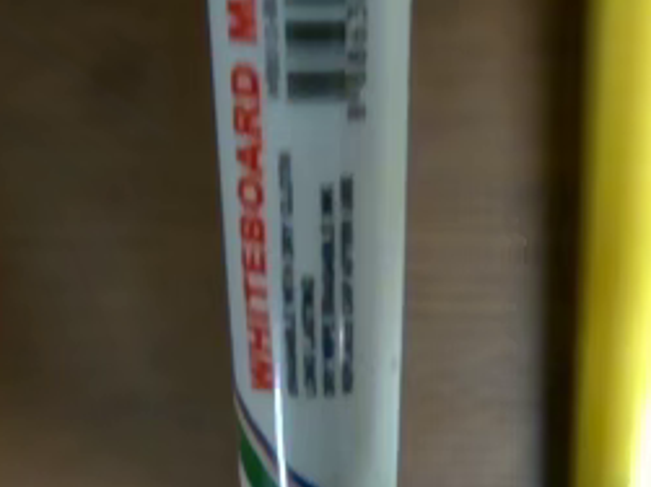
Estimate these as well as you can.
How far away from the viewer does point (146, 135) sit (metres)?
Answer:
0.09 metres.
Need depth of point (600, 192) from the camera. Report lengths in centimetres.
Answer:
8 centimetres.
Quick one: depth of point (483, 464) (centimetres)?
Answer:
10 centimetres.
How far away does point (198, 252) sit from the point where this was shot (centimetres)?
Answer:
9 centimetres.
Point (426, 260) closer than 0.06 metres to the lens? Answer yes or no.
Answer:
No.
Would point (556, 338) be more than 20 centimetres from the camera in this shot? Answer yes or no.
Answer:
No.
